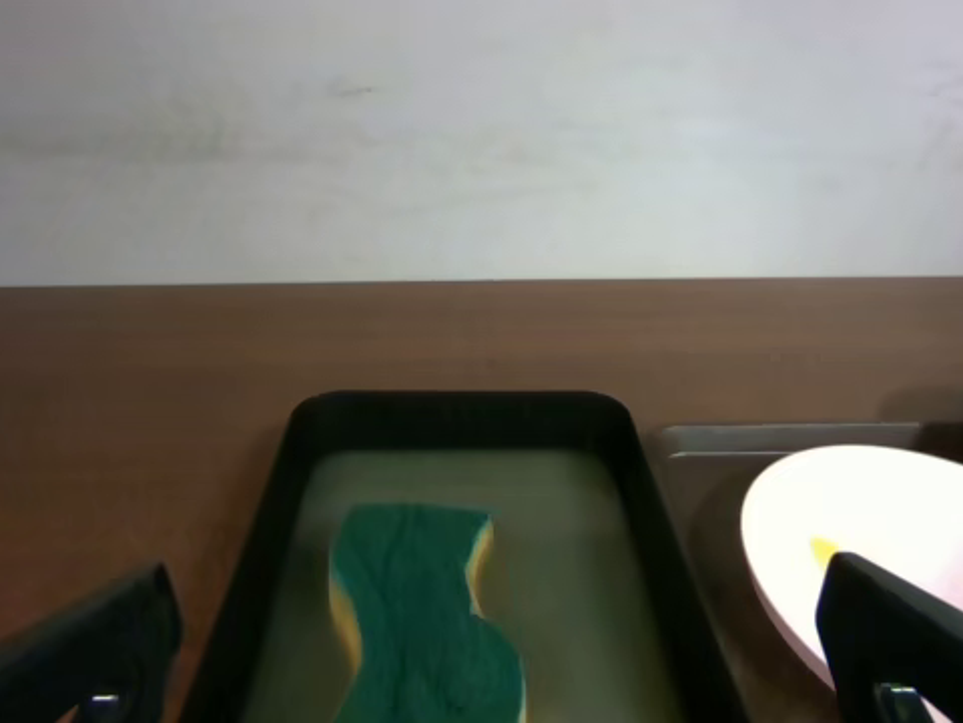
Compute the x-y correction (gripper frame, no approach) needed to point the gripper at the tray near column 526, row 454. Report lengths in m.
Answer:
0.014 metres to the right, 0.148 metres down.
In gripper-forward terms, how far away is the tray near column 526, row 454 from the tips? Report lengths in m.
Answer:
Approx. 0.255 metres.
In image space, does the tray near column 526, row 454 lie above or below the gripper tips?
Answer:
Above.
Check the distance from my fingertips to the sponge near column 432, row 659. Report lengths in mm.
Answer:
Approx. 165 millimetres.
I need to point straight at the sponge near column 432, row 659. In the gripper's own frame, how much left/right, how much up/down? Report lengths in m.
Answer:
0.025 metres to the left, 0.132 metres down.
